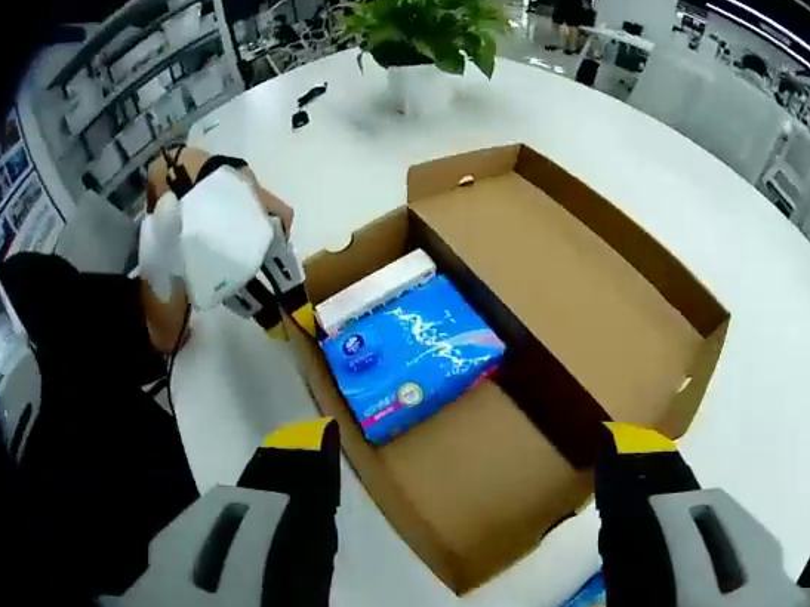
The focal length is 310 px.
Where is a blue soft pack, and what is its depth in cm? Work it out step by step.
Position in the image: (405, 360)
Endpoints: (344, 396), (479, 318)
Apparent span = √((479 - 344)² + (396 - 318)²) = 156 px
True span ≈ 12.8 cm
Distance = focal length × true span / apparent span = 310 × 12.8 / 156 = 25.4 cm
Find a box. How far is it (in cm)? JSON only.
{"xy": [612, 332], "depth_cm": 22.1}
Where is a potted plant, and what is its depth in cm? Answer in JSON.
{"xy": [421, 28], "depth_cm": 42.9}
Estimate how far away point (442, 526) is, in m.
0.208
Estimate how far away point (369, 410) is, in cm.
21.7
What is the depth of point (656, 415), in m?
0.176
